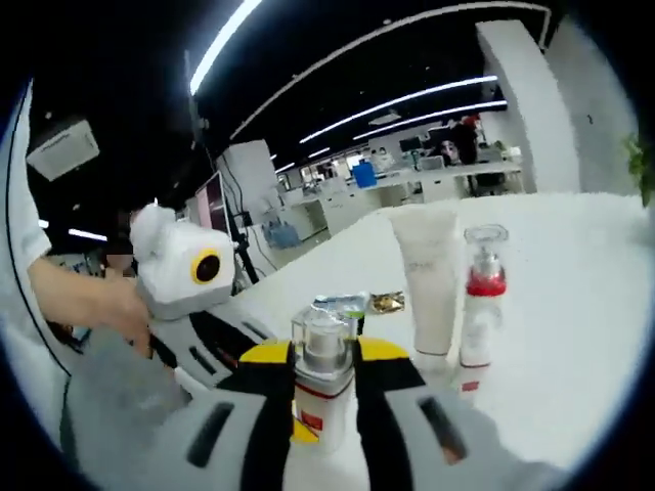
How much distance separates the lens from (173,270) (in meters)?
0.114

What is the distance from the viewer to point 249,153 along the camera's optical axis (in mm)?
4323

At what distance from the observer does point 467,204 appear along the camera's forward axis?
0.785 metres

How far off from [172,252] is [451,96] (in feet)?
19.660

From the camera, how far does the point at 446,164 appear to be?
3.119m

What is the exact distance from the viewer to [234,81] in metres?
2.102

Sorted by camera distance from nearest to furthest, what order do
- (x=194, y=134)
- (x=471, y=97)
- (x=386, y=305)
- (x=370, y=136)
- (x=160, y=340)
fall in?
(x=160, y=340), (x=386, y=305), (x=194, y=134), (x=471, y=97), (x=370, y=136)

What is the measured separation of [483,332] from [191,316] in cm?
21.6

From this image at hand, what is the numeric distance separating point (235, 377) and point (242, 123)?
449.4cm

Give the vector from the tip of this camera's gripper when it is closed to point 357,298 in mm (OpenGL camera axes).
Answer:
(51, -51, -280)

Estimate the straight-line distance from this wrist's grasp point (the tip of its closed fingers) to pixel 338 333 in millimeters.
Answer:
31

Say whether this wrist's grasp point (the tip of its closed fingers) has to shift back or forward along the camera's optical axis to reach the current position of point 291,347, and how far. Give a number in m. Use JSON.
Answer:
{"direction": "back", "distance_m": 0.029}

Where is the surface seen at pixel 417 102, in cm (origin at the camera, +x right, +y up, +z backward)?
(230.3, 356.8, -420.5)

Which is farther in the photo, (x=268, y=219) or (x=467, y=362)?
(x=268, y=219)

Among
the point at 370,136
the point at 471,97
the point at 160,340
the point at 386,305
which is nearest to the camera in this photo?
the point at 160,340

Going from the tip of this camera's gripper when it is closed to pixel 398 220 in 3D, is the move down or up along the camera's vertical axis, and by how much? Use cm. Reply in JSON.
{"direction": "up", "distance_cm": 7.5}

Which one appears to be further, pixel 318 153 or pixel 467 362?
pixel 318 153

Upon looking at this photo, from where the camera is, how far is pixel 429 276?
167mm

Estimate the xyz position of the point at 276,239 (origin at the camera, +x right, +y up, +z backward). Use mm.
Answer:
(-871, 72, -3758)

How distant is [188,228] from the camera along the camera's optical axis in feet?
0.432

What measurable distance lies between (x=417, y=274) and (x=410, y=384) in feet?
0.405

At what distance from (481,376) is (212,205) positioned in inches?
31.37

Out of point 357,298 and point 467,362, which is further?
point 357,298

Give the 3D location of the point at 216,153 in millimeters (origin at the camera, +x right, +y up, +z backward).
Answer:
(-2511, 2069, -4166)

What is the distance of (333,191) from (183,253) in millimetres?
3113

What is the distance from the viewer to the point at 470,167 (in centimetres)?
229.2

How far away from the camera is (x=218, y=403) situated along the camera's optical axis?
0.156 feet
